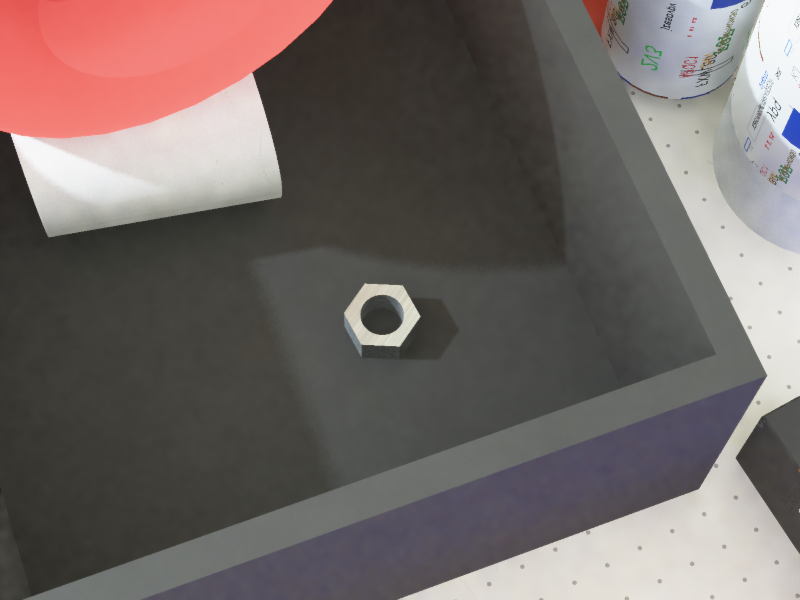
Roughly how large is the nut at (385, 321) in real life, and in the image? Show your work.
Real size ≈ 2.9 cm
Opposite edges: (344, 321), (419, 321)
Size in pixels = 419 - 344 = 75 px
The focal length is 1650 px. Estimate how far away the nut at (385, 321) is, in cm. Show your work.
Depth = focal length × real size / size in pixels = 1650 × 2.9 / 75 = 63.8 cm
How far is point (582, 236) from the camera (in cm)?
62.3
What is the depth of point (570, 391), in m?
0.639
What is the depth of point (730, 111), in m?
0.651
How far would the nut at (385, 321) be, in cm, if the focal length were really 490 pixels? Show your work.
Depth = focal length × real size / size in pixels = 490 × 2.9 / 75 = 18.9 cm
